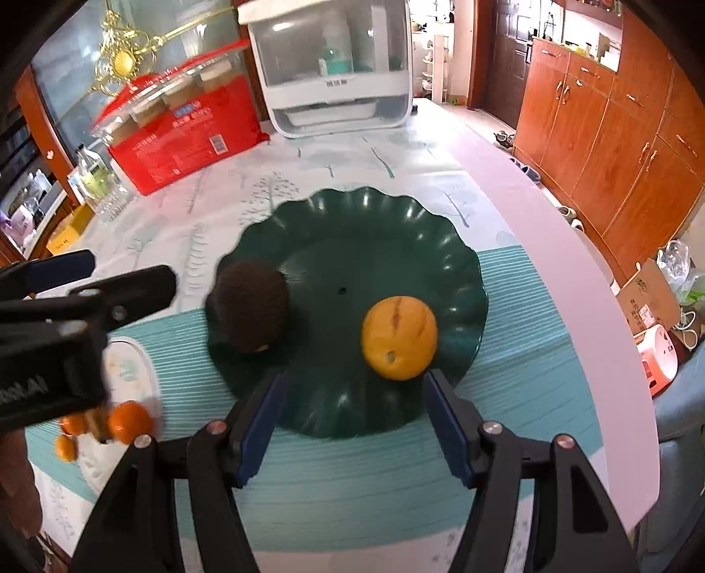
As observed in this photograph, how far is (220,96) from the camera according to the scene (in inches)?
11.86

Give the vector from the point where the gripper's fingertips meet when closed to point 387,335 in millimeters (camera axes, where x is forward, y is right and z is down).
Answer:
(30, 19, -17)

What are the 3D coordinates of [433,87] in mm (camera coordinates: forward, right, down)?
(2129, 873, -2347)

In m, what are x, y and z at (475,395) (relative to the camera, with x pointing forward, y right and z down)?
(0.183, 0.093, 0.070)

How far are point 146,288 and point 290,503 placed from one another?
172 millimetres

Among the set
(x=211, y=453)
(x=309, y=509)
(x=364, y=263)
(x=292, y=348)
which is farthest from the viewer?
(x=364, y=263)

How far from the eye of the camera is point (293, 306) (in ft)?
0.74

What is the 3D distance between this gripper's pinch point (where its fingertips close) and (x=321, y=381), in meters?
0.07

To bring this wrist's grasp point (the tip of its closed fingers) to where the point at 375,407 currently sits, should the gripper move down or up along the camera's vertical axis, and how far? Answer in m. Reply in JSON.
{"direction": "down", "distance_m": 0.033}

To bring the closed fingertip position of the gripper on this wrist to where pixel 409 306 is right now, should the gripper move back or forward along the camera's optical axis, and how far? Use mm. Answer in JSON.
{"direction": "forward", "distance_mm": 37}

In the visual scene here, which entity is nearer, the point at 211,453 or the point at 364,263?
the point at 211,453

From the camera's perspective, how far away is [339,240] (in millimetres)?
258

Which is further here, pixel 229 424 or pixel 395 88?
pixel 395 88

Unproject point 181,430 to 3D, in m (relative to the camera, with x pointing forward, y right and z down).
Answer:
(0.183, -0.152, 0.113)

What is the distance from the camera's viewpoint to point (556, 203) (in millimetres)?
1329

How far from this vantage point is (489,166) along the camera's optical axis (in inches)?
13.10

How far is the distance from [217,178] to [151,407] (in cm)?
36.6

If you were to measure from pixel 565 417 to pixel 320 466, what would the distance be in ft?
0.67

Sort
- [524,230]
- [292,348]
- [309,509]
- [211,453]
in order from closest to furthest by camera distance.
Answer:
[211,453]
[309,509]
[292,348]
[524,230]

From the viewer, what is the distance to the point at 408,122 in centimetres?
42.2

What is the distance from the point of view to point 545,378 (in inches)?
7.08

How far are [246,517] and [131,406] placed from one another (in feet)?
0.45

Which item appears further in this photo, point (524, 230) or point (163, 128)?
point (163, 128)

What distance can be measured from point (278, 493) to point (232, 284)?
160 mm

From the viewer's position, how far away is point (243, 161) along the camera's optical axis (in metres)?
0.40

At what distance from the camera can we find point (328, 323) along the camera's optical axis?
21.6 centimetres

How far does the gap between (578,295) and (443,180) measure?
22.2 centimetres
